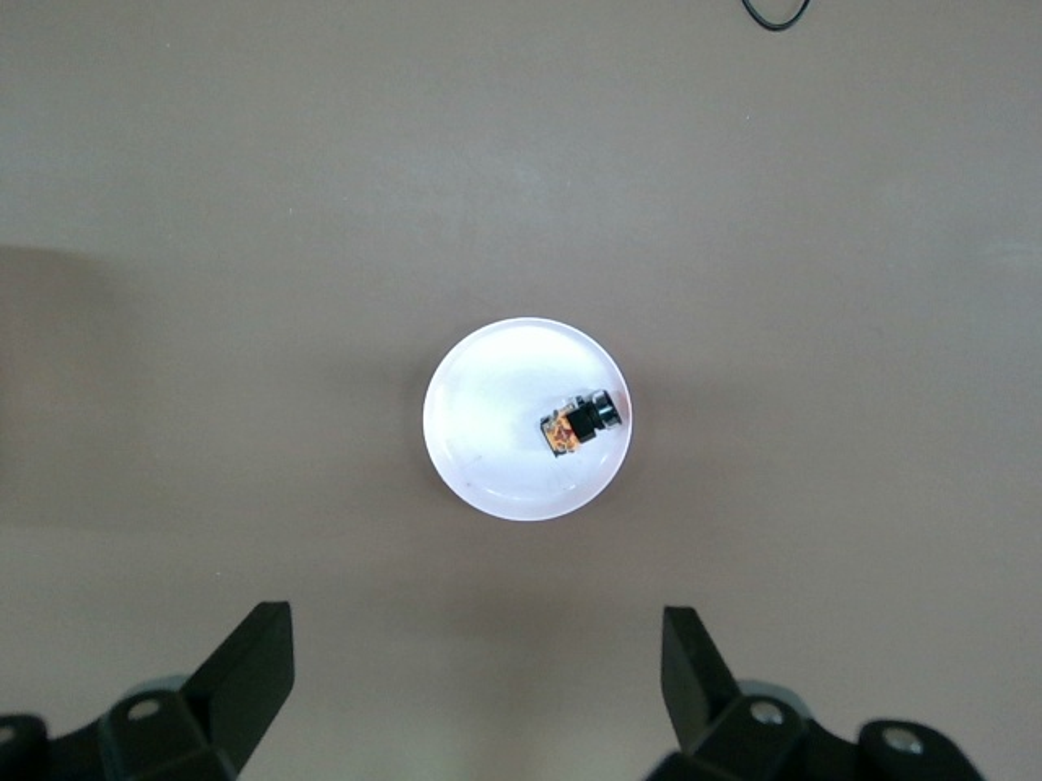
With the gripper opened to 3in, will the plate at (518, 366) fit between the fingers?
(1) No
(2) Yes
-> (1)
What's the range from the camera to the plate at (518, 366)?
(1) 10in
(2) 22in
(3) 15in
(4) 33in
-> (2)
